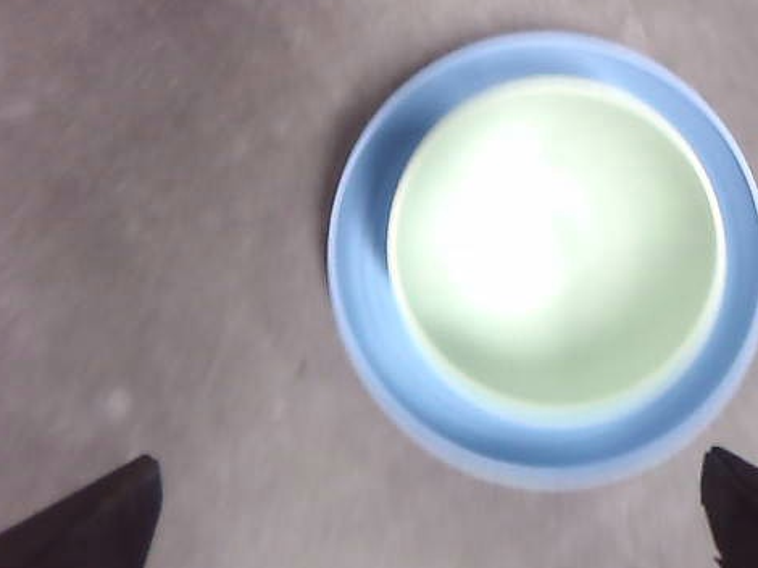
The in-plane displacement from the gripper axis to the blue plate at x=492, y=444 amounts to 3 cm right and 11 cm down.
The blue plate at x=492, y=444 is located 21 cm from the end effector's fingertips.
